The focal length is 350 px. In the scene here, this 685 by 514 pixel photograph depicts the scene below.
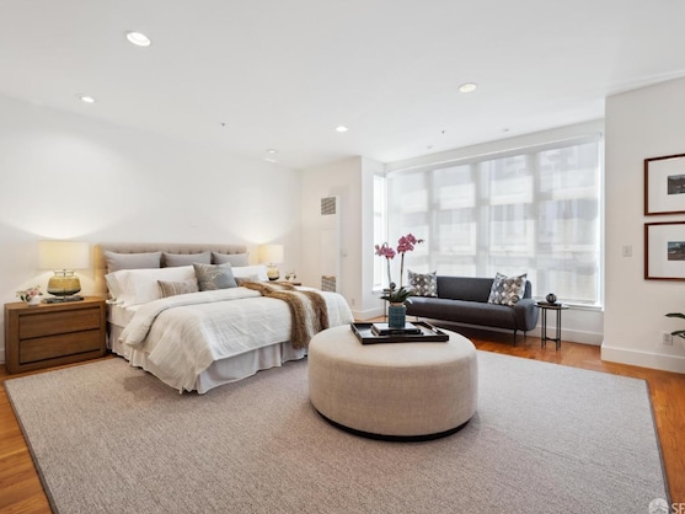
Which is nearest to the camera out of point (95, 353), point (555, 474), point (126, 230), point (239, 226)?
point (555, 474)

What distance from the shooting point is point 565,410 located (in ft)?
8.15

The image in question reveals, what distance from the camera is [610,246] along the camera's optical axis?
11.9 feet

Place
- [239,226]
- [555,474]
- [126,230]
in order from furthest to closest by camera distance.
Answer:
[239,226]
[126,230]
[555,474]

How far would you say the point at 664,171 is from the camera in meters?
3.31

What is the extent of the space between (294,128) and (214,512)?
395cm

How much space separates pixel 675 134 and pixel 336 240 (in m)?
4.20

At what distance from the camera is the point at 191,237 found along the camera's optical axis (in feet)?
16.5

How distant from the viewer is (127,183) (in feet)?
14.4

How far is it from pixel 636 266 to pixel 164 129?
17.9ft

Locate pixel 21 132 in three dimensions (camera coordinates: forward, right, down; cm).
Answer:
(359, -329, -128)

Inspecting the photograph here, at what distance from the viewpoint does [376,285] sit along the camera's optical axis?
6158 millimetres

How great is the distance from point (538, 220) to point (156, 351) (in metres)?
4.70

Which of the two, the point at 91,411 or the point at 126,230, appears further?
the point at 126,230

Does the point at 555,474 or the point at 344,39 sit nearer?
the point at 555,474

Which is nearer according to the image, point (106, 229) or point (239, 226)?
point (106, 229)

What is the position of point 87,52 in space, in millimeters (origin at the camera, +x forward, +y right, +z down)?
(2693, -1950, -1566)

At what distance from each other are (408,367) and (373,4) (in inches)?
87.9

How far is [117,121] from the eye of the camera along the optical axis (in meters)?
4.15

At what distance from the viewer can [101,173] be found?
164 inches

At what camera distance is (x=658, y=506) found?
154cm

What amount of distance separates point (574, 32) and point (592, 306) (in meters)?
3.15

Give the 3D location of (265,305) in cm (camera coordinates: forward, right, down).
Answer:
(328, -72, 45)
